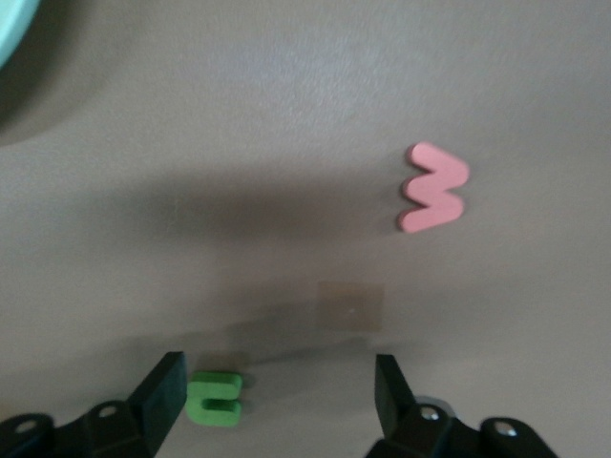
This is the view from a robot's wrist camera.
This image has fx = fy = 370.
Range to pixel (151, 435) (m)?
0.118

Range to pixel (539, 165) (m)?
0.156

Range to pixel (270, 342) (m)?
0.171

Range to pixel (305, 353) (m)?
0.172

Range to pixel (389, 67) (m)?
0.147

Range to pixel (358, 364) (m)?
0.174

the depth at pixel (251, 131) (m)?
0.151

